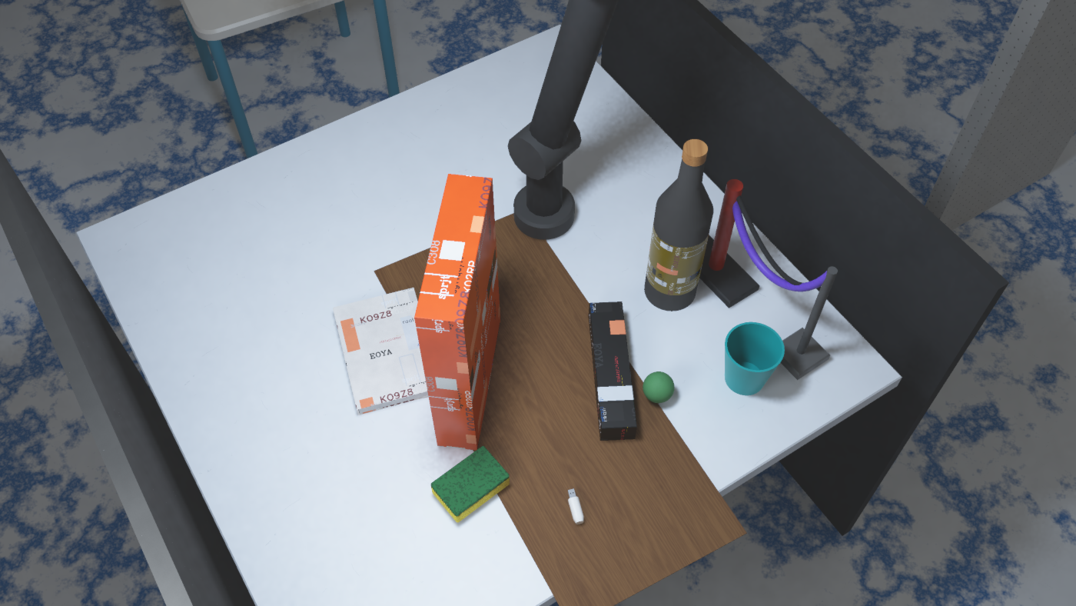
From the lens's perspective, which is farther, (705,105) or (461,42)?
(461,42)

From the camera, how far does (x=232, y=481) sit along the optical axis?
1.341 meters

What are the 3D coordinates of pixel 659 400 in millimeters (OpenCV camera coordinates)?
(162, 130, 1379)

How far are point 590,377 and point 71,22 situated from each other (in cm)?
220.4

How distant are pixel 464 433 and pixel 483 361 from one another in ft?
0.312

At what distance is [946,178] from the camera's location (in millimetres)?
2279

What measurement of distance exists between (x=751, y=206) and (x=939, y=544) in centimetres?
80.5

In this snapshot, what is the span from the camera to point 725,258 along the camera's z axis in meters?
1.498

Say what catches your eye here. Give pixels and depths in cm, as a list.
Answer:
- cup (752,354): 142.4 cm
- box (612,371): 139.0 cm

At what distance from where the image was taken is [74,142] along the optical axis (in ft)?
8.634

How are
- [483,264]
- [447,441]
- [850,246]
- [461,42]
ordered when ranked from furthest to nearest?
[461,42], [850,246], [447,441], [483,264]

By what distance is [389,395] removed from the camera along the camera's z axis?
139.3cm

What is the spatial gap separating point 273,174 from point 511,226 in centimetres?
39.6

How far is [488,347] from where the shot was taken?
4.488 feet

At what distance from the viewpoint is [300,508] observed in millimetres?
1319

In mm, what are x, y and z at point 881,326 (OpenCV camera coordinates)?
(533, 36, 1599)

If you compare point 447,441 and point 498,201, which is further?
point 498,201

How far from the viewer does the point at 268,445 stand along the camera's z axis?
4.494ft
